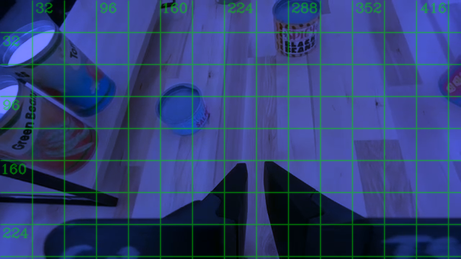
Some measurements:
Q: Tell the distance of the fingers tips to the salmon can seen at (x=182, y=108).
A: Roughly 22.4 cm.
